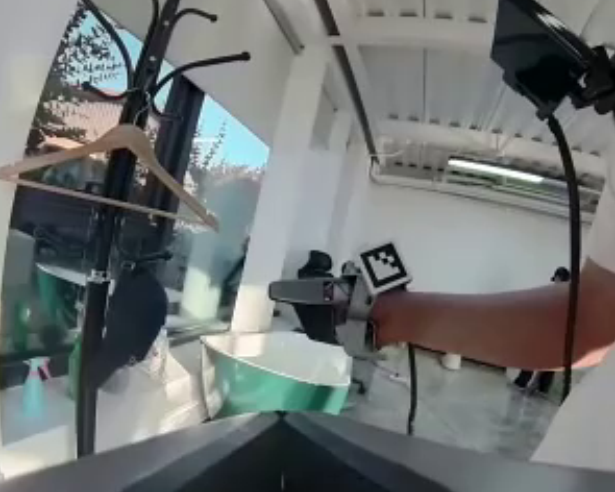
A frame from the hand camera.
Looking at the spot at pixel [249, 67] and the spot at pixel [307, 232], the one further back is the spot at pixel [307, 232].
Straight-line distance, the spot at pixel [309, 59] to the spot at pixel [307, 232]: 1.49m.
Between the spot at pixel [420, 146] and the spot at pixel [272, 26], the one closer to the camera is the spot at pixel [272, 26].
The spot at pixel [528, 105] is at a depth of 2.47m.
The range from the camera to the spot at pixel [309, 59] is 2.12m.
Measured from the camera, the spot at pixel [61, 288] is 0.97m away.
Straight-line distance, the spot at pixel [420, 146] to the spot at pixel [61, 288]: 4.15m.
